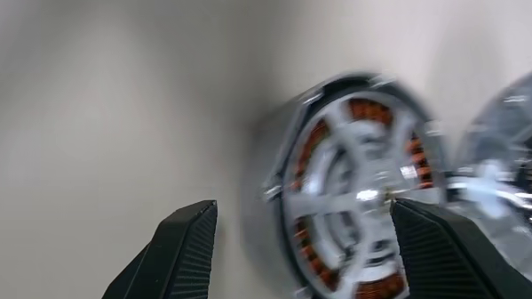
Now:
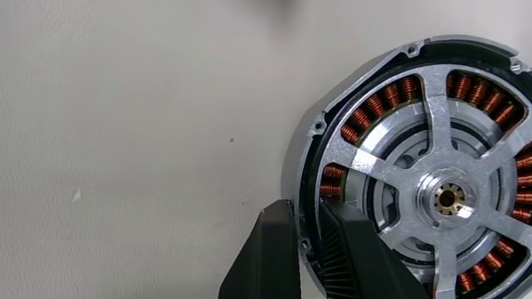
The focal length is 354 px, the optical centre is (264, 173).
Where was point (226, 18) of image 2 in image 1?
[154, 115]
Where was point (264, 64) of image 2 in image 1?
[198, 148]
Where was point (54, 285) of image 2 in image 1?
out of view
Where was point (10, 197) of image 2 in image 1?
out of view
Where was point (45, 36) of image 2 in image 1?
out of view
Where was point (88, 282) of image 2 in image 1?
out of view
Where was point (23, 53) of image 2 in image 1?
out of view
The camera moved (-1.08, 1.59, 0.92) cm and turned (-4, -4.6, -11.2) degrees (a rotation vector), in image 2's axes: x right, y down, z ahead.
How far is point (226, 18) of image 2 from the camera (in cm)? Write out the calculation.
In image 1: (154, 115)
Lens distortion: small
With the camera's turn undone = (154, 115) rotated by (4, 4.6, 11.2) degrees = (198, 73)
Parallax in y = 73 − 18 = 55 px
Pixels from centre = 73 − 173 = -100 px
Depth = (focal length × move down − pixels from centre × move ahead) / parallax = (354 × 1.59 − (-100) × 0.92) / 55 = (562.86 − (-92)) / 55 = 654.86 / 55 = 11.9 cm
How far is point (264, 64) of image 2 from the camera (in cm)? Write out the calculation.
In image 1: (198, 148)
Lens distortion: small
With the camera's turn undone = (198, 148) rotated by (4, 4.6, 11.2) degrees = (235, 114)
Parallax in y = 114 − 64 = 50 px
Pixels from centre = 114 − 173 = -59 px
Depth = (focal length × move down − pixels from centre × move ahead) / parallax = (354 × 1.59 − (-59) × 0.92) / 50 = (562.86 − (-54.28)) / 50 = 617.14 / 50 = 12.3 cm
